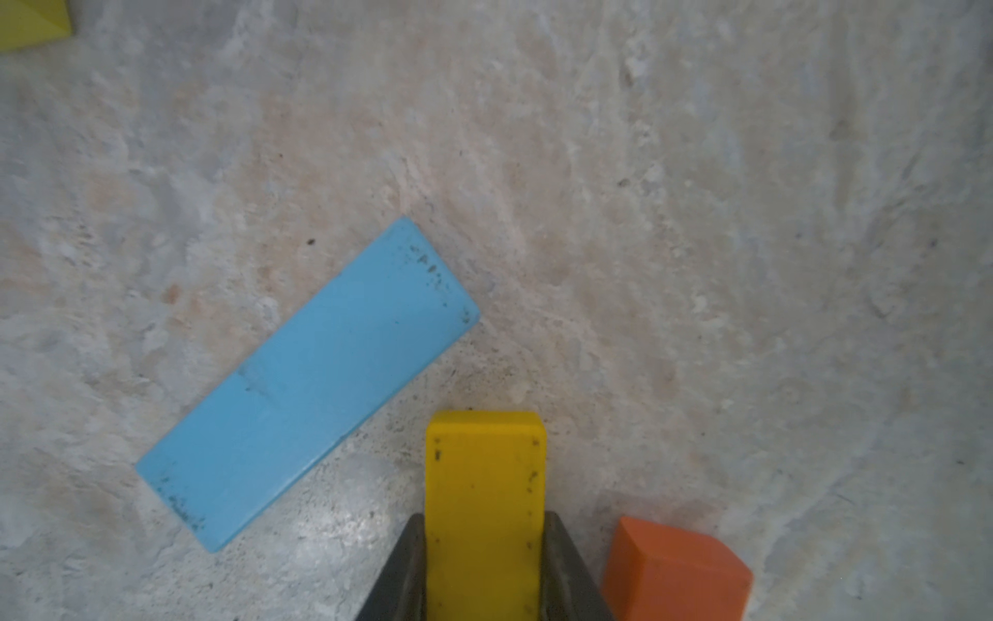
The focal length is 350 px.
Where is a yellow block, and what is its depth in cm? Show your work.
Location: (484, 494)
Endpoints: (425, 515), (543, 517)
Size in pixels = sqrt((543 - 425)**2 + (517 - 515)**2) = 118 px
True size ~ 2.8 cm
Distance = focal length * true size / size in pixels = 350 * 2.8 / 118 = 8.3 cm
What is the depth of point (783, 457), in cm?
9.6
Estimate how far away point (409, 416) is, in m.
0.10
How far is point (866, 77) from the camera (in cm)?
8.9
